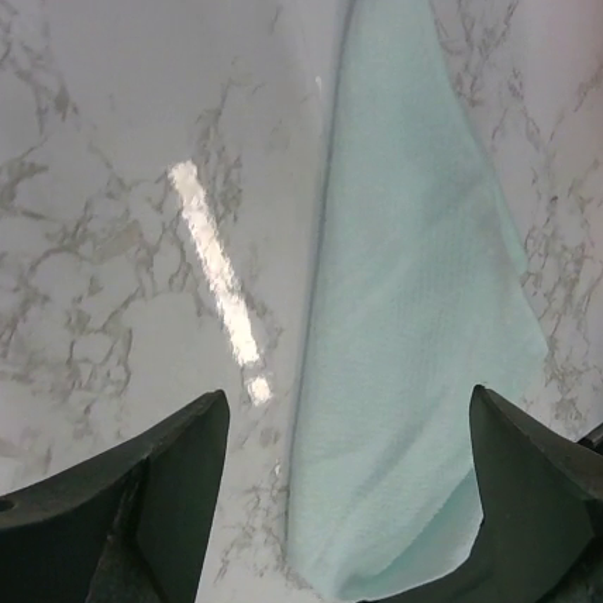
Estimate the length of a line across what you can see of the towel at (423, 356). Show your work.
True size ≈ 32.0 cm
Opposite edges: (393, 593), (456, 98)
Size in the image = √((456 − 393)² + (593 − 98)²) = 499 px
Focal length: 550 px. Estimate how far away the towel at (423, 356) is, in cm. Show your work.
Distance = focal length × true size ÷ size in the image = 550 × 32.0 ÷ 499 = 35.3 cm
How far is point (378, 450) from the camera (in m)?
0.363
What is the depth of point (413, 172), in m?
0.312
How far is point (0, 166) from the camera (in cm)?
20.9
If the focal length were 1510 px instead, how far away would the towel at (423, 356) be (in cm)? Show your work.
Distance = focal length × true size ÷ size in the image = 1510 × 32.0 ÷ 499 = 96.8 cm
